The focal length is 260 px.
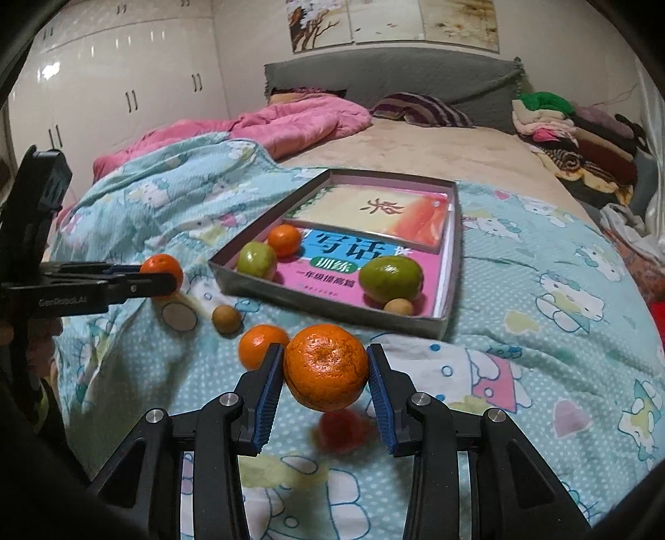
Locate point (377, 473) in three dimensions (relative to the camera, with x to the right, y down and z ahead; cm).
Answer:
(2.9, 11.0, 11.8)

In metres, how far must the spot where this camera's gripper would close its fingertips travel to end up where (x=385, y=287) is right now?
0.084

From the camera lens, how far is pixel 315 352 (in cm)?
10.4

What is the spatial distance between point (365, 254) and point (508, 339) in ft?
0.547

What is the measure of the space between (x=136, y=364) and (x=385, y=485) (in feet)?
0.725

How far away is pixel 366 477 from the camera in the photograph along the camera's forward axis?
11.7 centimetres

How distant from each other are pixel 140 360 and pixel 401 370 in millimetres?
222

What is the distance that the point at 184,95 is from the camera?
68.81 inches

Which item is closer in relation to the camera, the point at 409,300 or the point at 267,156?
the point at 409,300

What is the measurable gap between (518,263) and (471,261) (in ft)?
0.199

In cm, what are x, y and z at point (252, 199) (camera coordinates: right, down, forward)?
(-11.9, -13.6, 38.1)

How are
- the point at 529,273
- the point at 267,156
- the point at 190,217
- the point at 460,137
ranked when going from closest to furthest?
1. the point at 529,273
2. the point at 190,217
3. the point at 267,156
4. the point at 460,137

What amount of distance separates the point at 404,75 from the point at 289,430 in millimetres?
2140

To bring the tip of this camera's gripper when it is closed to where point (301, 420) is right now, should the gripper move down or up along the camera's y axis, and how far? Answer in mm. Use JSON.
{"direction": "down", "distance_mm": 50}

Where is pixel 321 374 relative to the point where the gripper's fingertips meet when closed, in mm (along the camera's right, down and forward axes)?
(-4, -1, -30)

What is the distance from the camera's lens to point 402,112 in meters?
1.208

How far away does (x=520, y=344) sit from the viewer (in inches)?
5.92

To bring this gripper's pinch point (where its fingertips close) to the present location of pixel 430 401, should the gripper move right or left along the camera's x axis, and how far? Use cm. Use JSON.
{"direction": "right", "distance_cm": 3.2}

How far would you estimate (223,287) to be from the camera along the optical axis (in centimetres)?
25.0

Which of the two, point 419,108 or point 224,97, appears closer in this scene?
point 419,108

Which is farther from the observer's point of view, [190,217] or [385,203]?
[190,217]

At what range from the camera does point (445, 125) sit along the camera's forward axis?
111.3 centimetres

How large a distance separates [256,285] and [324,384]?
0.141m

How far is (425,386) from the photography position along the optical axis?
0.475 feet

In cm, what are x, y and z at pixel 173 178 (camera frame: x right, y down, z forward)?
(-30.8, -21.1, 41.3)

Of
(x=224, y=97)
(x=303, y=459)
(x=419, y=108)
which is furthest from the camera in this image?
(x=224, y=97)

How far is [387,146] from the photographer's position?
27.42 inches
